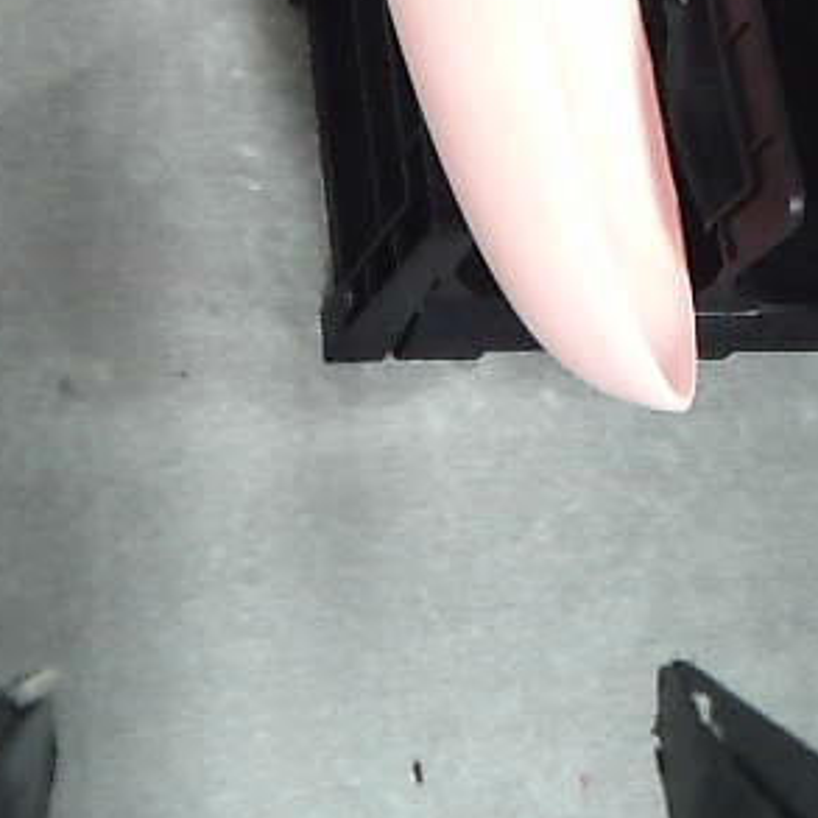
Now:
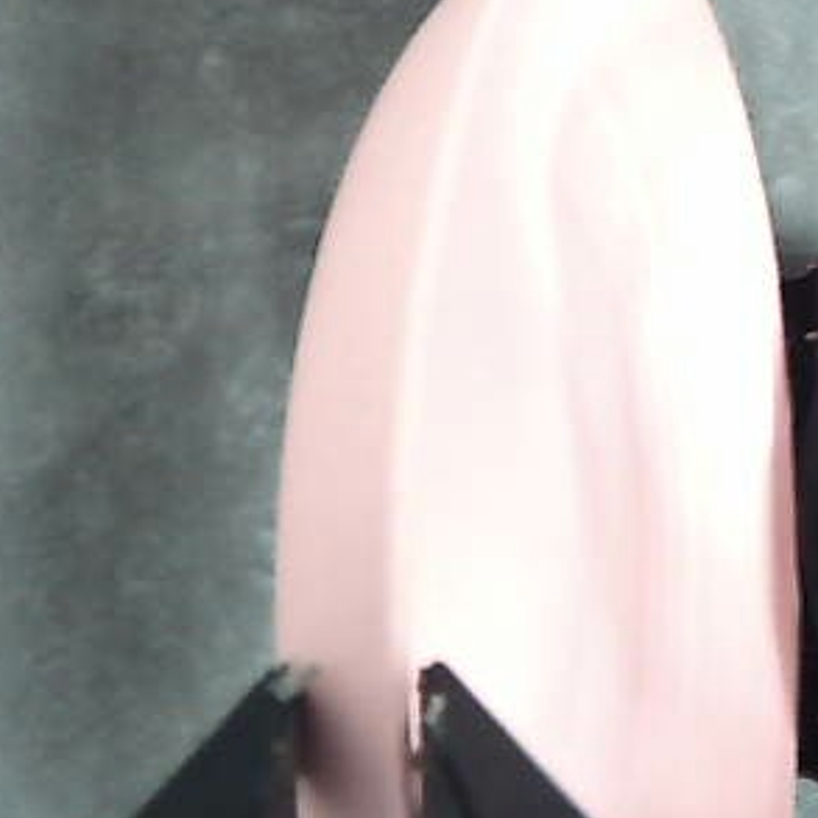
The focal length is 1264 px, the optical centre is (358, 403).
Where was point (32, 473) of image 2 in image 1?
[54, 81]
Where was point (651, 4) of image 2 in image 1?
out of view
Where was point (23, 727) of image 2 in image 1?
[52, 273]
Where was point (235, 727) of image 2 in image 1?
on the gripper
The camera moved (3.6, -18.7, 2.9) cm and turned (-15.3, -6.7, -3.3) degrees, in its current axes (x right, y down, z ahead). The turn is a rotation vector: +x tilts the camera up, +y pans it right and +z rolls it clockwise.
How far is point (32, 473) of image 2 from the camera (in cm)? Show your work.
Same point in image 1: (54, 81)
Lens distortion: small
Without the rotation = (54, 81) rotated by (15.3, 6.7, 3.3) degrees = (213, -318)
Parallax in y = -318 − 473 = -791 px
Pixels from centre = -318 − 403 = -721 px
Depth = (focal length × move down − pixels from centre × move ahead) / parallax = (1264 × (-18.7) − (-721) × 2.9) / (-791) = (-23636.8 − (-2090.9)) / (-791) = -21545.9 / (-791) = 27.2 cm
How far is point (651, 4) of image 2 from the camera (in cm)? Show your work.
Same point in image 1: out of view, so can't triangulate
Estimated depth ≈ 21.6 cm
